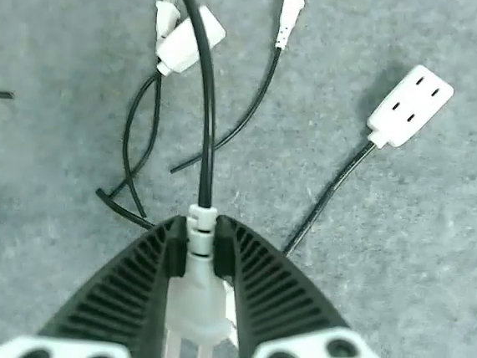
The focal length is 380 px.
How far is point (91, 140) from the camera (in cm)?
30.8
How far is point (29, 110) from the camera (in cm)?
32.3
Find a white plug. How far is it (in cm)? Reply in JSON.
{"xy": [422, 94], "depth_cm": 24.2}
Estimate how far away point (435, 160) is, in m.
0.25
